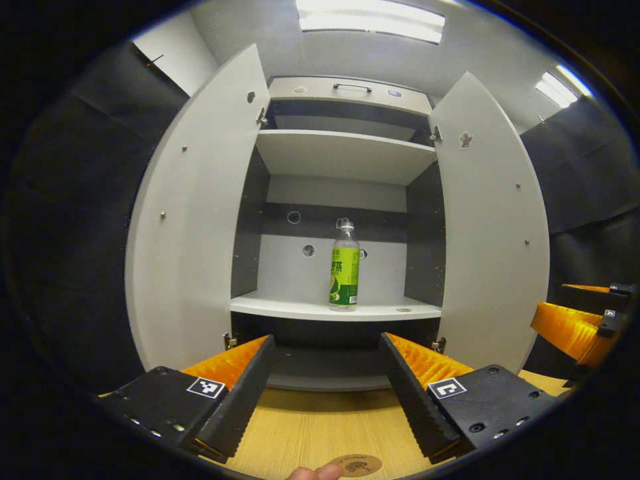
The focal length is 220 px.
From the viewpoint of this photo, pixel [234, 237] is 16in away.
Of pixel [439, 317] and pixel [309, 343], the more remote from the camera is pixel [309, 343].
The camera sees pixel [343, 272] at a depth of 16in.
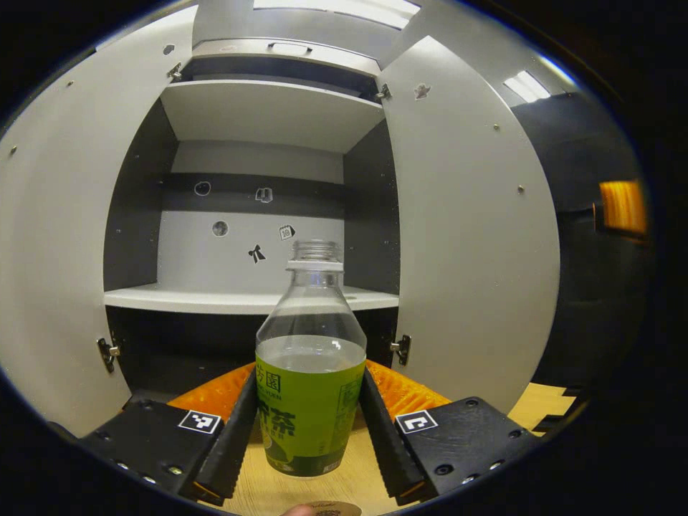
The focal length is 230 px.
From the viewpoint of this photo, pixel [454, 400] is 9in away.
Of pixel [404, 245] and pixel [402, 413], the more remote from the camera is pixel [404, 245].
The camera sees pixel [201, 125] at a depth of 15in.
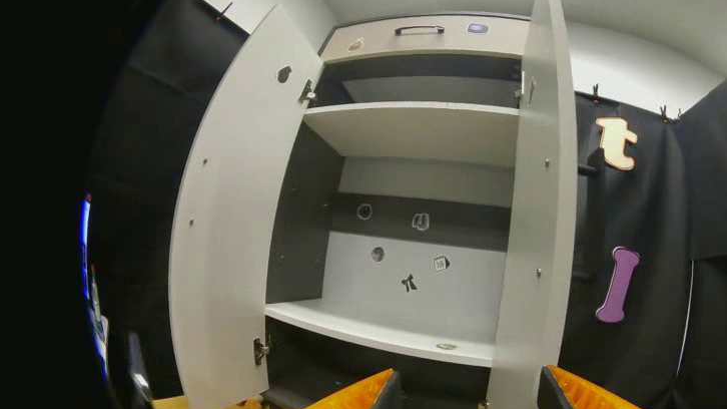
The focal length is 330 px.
From the viewpoint of this photo, pixel [466, 259] is 29in away.
Of pixel [352, 137] and pixel [354, 179], the more remote from the camera is pixel [354, 179].
The camera sees pixel [646, 210] at a depth of 32in.
